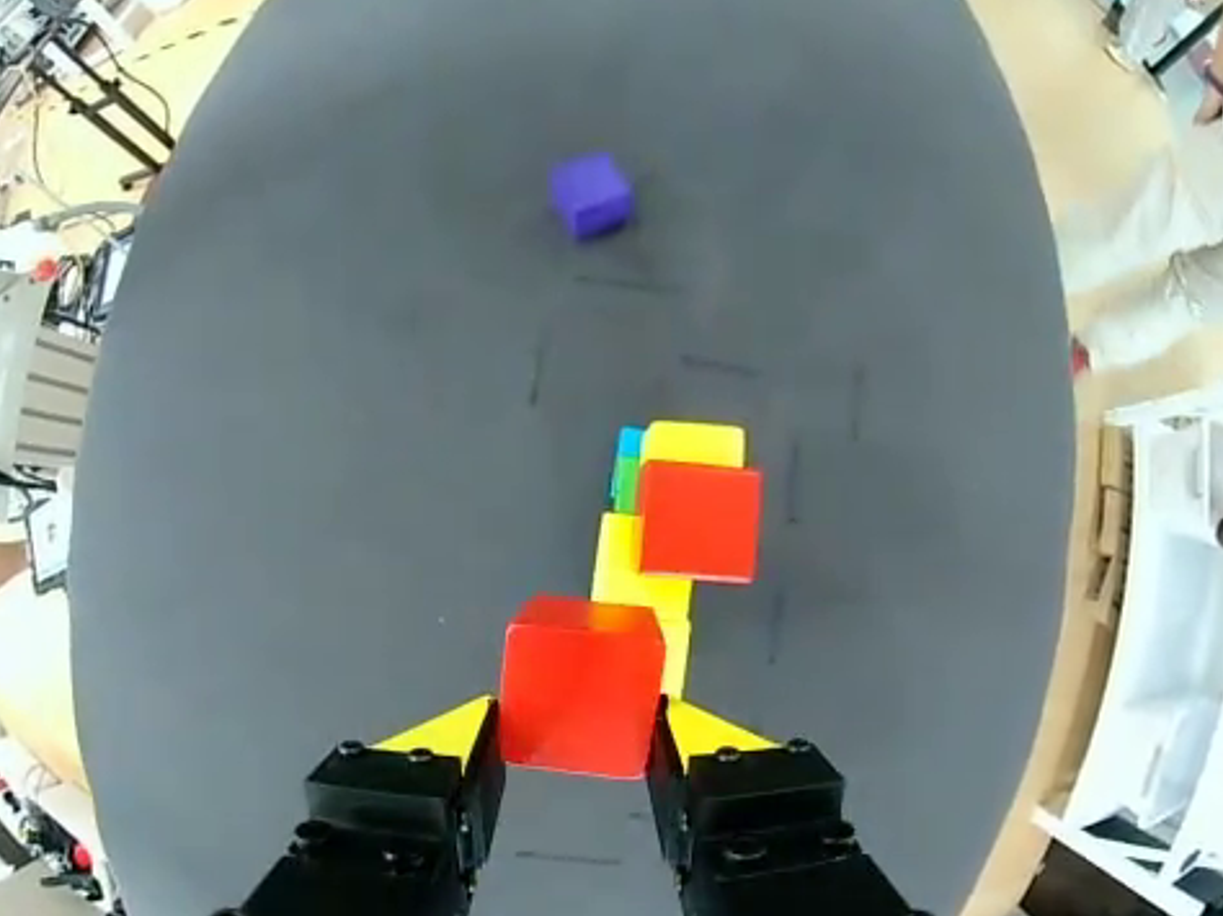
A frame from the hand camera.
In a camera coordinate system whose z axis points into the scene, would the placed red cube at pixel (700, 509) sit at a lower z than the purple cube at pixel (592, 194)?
yes
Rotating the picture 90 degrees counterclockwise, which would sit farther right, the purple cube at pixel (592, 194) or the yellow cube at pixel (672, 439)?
the yellow cube
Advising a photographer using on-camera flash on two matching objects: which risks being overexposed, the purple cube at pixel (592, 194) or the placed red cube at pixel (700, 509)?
the placed red cube
